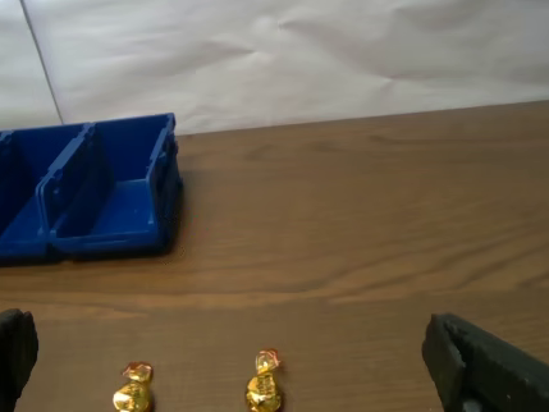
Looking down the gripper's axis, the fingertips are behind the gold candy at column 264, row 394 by 8.8 cm.
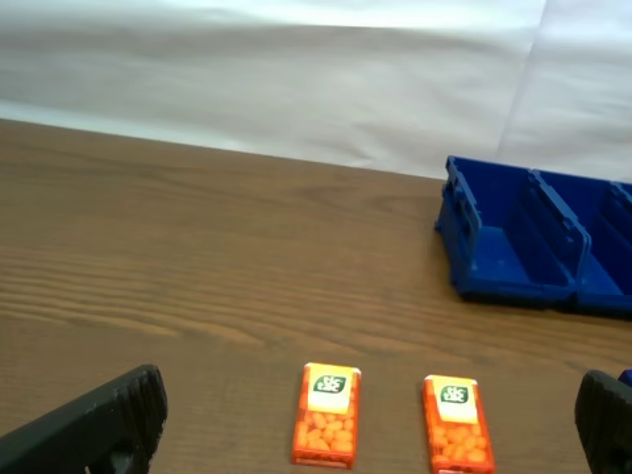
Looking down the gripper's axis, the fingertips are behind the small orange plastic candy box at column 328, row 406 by 12.0 cm.
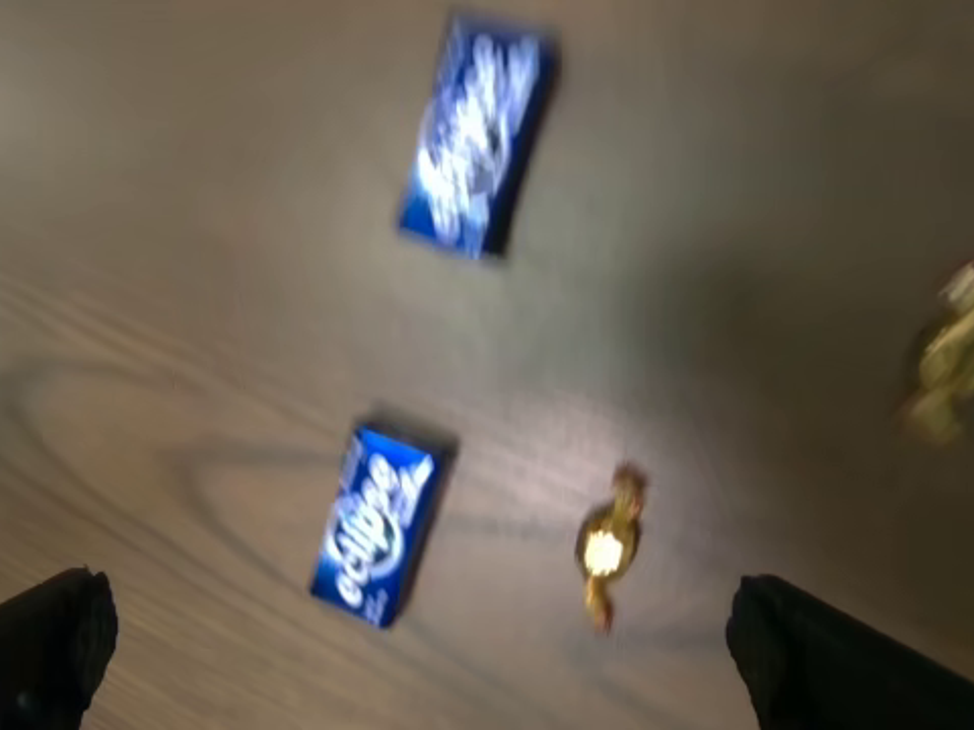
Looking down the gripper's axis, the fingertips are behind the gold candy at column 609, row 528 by 11.8 cm.
